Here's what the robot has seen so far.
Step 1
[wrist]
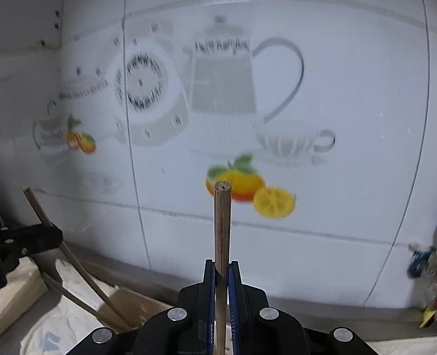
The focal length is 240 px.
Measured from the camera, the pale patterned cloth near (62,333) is 30.0cm away.
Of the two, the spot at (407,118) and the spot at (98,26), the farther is the spot at (98,26).
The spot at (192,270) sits 32.5cm from the camera.
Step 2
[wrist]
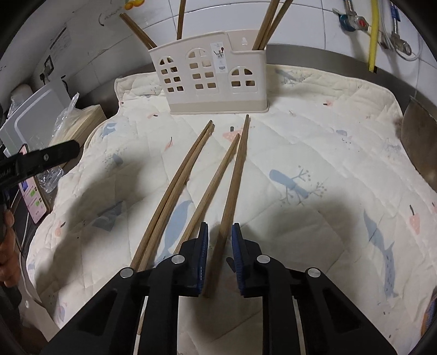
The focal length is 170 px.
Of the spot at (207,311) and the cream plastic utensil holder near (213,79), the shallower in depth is the spot at (207,311).
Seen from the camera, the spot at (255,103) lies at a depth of 24.5cm.
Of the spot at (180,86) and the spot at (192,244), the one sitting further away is the spot at (180,86).
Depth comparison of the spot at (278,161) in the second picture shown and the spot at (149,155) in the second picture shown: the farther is the spot at (149,155) in the second picture shown.
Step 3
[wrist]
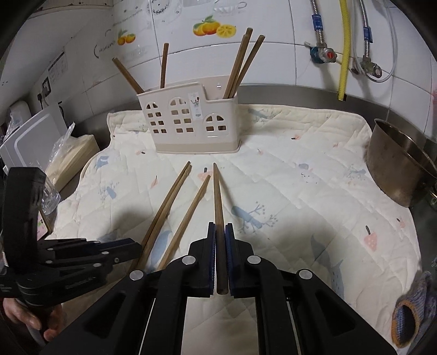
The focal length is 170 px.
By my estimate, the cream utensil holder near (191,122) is 29.2cm from the camera.
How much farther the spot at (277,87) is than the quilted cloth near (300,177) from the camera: 7.4cm.
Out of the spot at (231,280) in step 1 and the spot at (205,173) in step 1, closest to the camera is the spot at (231,280) in step 1.
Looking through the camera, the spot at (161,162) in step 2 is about 21.1cm away.
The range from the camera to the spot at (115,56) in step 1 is 24.6cm.
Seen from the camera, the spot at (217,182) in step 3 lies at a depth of 23.9cm.
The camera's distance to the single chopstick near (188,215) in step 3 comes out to 21.2cm.
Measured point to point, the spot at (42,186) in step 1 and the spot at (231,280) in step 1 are 44.4cm apart.
